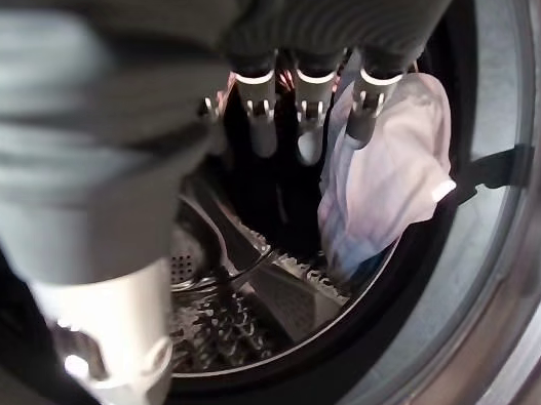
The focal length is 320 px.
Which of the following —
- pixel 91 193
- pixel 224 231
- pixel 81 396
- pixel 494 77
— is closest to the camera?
pixel 91 193

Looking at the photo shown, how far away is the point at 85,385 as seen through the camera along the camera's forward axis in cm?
7.7

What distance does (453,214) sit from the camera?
250mm

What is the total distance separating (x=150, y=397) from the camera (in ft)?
0.278

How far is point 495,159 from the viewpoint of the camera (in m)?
0.239

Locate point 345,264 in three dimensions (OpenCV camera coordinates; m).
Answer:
(0.079, 0.065, 0.336)

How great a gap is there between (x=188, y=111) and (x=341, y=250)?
0.954 feet

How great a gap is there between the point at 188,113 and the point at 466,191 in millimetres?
248

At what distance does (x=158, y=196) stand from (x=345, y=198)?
0.235m

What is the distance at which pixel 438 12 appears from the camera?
0.077 metres

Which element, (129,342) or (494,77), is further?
(494,77)

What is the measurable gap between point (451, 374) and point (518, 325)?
0.068 metres

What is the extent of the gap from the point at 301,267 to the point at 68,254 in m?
0.421

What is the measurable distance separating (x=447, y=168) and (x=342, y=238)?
0.112 metres

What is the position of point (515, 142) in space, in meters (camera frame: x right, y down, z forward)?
(0.172, -0.042, 0.233)

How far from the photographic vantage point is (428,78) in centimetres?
25.3

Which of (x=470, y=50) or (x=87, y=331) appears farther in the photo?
(x=470, y=50)

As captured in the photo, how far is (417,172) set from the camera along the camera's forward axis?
0.776ft

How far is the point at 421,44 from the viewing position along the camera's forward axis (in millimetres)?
89

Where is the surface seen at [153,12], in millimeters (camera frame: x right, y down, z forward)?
(-17, -27, 50)

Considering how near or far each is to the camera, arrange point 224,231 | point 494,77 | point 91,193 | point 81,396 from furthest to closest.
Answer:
point 224,231, point 494,77, point 81,396, point 91,193

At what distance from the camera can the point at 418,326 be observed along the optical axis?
23.0 centimetres

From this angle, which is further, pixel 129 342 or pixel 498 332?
pixel 498 332
